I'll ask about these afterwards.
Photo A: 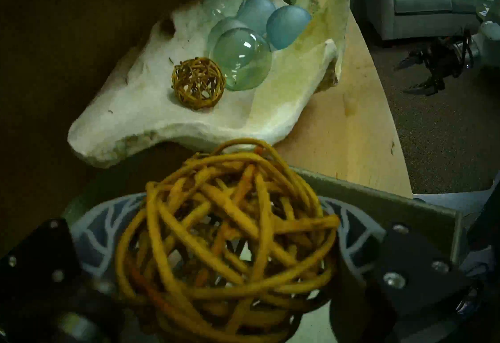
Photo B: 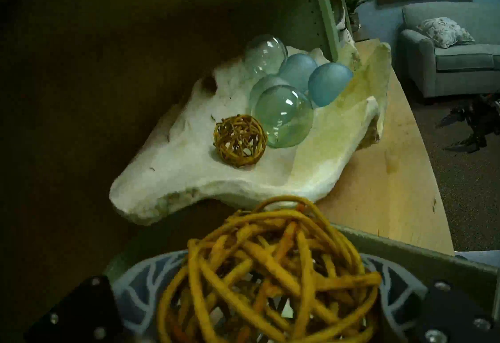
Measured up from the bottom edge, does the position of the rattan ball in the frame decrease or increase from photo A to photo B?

decrease

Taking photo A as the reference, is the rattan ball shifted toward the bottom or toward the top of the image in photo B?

toward the bottom

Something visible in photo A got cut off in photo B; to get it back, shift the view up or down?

down

